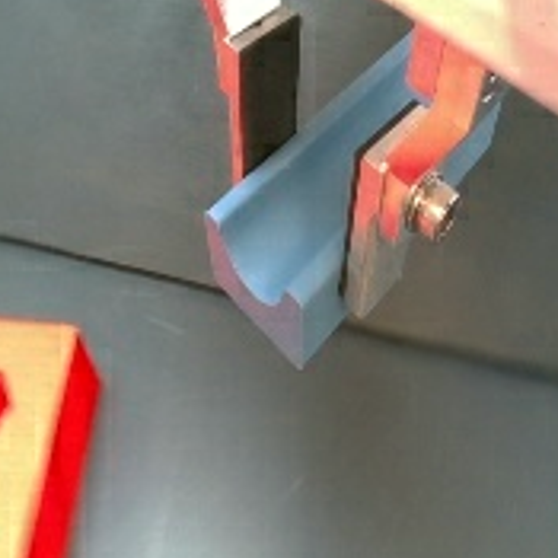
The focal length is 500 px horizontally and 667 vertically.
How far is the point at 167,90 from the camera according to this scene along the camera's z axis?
1.111ft

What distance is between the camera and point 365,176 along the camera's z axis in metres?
0.11

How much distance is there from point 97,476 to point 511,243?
10.96 inches

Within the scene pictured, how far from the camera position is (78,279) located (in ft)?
1.20

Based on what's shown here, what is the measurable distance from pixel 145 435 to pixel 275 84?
0.22 meters

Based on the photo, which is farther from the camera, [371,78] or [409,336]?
[409,336]

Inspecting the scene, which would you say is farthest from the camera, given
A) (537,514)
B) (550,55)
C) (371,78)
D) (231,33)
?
(537,514)

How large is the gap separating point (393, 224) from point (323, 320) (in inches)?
1.37

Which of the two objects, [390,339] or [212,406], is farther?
[390,339]

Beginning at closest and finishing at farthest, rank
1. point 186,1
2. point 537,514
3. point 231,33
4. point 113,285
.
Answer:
point 231,33 < point 537,514 < point 186,1 < point 113,285

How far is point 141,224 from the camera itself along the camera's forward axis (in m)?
0.35

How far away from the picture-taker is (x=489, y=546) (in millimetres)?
279

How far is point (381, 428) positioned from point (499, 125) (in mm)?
157

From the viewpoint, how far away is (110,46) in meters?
0.34

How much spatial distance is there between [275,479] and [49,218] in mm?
219

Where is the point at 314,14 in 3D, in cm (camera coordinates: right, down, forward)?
(2.2, -12.2, 31.6)

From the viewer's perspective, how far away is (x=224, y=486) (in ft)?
0.97

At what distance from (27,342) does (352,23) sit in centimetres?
23.9

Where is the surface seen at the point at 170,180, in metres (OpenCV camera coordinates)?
(-0.074, -0.050, 0.347)

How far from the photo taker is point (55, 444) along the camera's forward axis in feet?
0.86

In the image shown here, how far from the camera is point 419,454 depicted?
30.5cm

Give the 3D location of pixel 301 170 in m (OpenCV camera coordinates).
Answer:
(0.007, -0.024, 0.148)

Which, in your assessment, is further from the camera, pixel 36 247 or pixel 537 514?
pixel 36 247
